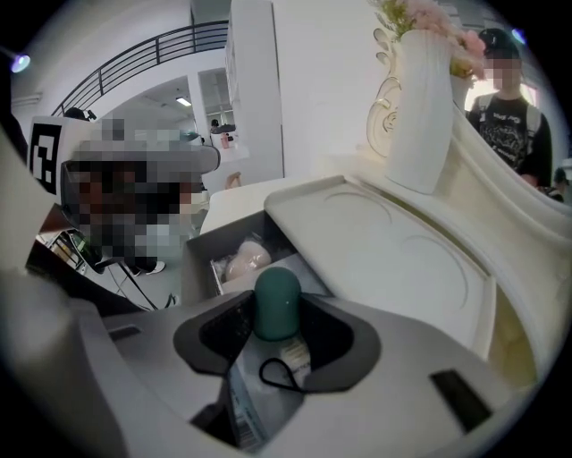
(1) Which would the camera see as farther away: the open drawer near (198, 265) or the point at (189, 115)?
Solution: That's the point at (189, 115).
